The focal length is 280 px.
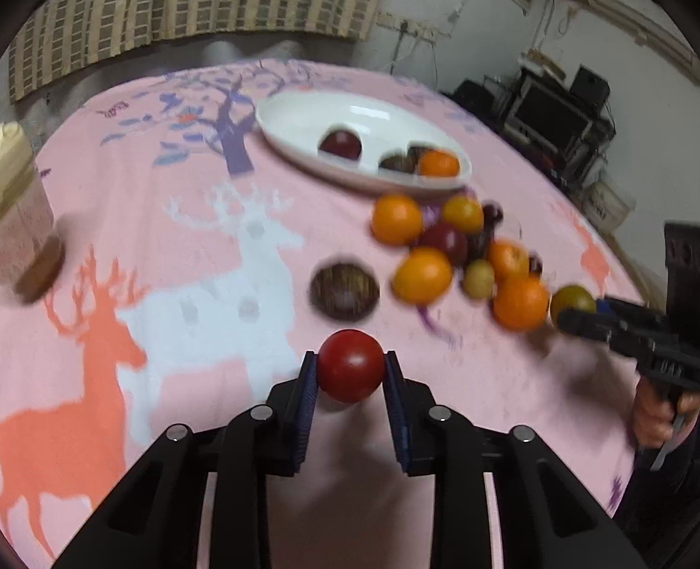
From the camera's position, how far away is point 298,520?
0.307ft

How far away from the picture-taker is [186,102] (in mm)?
310

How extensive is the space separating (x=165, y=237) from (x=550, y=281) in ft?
1.172

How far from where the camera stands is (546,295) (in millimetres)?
172

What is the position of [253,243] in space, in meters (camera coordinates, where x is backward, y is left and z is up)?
(-0.185, 0.066, 0.028)

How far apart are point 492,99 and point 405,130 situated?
1.132 meters

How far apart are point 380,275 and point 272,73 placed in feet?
1.784

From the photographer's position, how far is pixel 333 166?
211mm

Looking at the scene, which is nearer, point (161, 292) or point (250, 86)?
point (161, 292)

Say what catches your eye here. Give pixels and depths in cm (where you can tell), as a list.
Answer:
- small red fruit [351, 365]: 10.7 cm
- dark round fruit [344, 292]: 15.7 cm
- dark plum [340, 143]: 22.7 cm
- white oval dish [308, 123]: 31.2 cm
- lidded cup [15, 210]

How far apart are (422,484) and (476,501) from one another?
0.297 feet

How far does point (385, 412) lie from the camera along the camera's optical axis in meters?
0.137

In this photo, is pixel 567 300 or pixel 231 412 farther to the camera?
pixel 567 300

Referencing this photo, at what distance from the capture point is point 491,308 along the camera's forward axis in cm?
20.1

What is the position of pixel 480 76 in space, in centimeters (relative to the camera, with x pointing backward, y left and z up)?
(-113.5, -73.0, 117.3)

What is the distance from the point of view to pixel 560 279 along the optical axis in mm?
254

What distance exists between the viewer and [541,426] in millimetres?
143

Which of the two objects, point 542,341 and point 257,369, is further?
point 542,341
